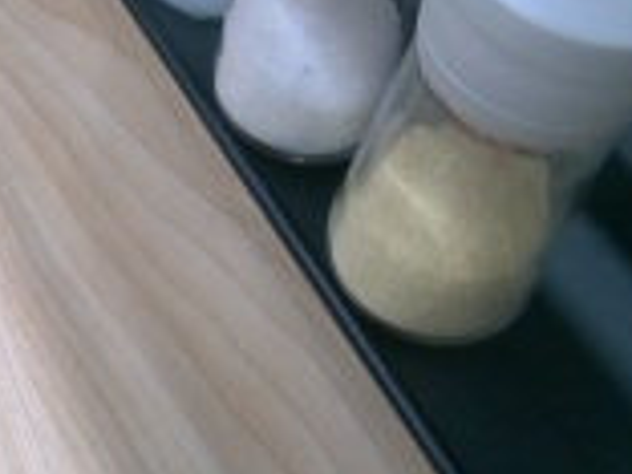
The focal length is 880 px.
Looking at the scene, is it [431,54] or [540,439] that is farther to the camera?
[540,439]

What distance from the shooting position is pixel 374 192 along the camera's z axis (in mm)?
254

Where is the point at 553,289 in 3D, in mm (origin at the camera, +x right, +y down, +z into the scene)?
(81, 17, 314)

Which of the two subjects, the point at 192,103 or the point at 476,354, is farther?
the point at 192,103

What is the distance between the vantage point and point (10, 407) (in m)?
0.27

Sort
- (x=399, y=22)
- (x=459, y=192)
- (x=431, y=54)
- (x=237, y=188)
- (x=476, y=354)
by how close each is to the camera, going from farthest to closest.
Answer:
(x=237, y=188), (x=476, y=354), (x=399, y=22), (x=459, y=192), (x=431, y=54)

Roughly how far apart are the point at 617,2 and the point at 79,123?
215 millimetres

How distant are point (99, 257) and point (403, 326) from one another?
0.11 metres

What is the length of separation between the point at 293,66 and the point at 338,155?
0.150ft

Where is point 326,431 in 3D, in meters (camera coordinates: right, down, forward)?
(0.003, 0.061, 0.286)

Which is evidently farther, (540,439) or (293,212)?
(293,212)

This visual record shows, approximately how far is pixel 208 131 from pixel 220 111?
12mm

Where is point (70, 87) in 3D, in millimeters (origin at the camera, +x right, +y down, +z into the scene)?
(-97, -59, 338)

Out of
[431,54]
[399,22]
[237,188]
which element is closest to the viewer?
[431,54]

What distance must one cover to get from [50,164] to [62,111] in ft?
0.08

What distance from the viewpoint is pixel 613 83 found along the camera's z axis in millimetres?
185

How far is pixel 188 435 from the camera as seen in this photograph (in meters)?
0.28

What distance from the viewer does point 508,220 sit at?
0.774ft

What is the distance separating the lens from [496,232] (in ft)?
0.79

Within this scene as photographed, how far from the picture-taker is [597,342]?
12.06 inches

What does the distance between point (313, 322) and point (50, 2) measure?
0.584 ft

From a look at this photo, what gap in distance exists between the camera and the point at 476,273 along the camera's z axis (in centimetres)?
25.3

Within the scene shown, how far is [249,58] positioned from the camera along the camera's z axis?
0.937 ft
